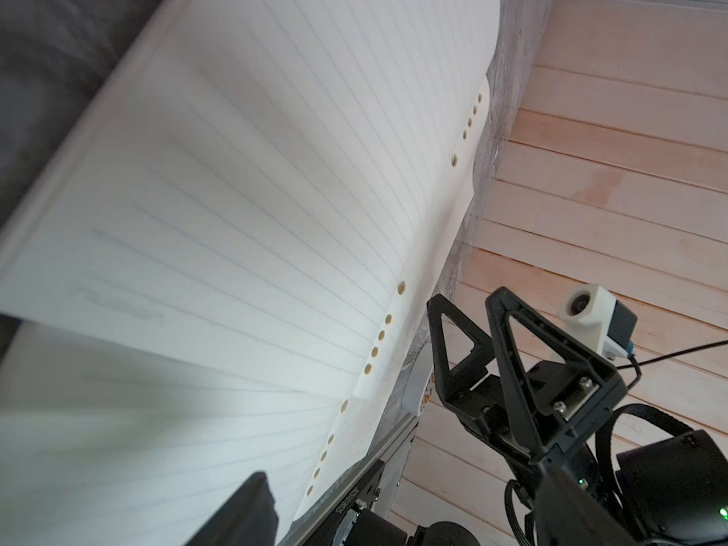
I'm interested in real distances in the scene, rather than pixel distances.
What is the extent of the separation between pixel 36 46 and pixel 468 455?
66.4 cm

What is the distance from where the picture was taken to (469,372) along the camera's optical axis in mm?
298

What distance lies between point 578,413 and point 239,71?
0.211 m

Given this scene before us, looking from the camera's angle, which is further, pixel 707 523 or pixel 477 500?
pixel 477 500

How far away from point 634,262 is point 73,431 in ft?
2.137

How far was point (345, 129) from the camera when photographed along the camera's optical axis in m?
0.108

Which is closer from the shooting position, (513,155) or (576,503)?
(576,503)

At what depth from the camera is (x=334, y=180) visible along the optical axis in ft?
0.365

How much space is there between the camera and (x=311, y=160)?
0.102 m

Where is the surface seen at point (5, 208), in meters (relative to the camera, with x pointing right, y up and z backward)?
(-0.064, 0.011, -0.073)

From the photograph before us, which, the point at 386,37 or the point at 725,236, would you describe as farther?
the point at 725,236

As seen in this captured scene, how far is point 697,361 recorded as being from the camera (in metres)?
0.470

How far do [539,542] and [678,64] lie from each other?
702mm

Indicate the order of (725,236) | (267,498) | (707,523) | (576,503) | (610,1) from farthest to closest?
1. (610,1)
2. (725,236)
3. (707,523)
4. (267,498)
5. (576,503)

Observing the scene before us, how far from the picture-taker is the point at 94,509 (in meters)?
0.107

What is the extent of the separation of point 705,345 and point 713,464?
0.400m

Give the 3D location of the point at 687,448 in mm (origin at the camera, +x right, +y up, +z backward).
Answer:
(215, -109, -205)

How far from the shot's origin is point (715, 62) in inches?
18.76

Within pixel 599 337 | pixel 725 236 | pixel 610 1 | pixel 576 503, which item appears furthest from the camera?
pixel 610 1

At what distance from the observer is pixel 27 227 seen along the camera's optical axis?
0.246ft

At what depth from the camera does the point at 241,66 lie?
0.083 m

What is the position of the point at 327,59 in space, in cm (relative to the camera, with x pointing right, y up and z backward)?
(-0.9, 5.2, -9.6)

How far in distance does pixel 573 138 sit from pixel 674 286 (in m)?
0.272
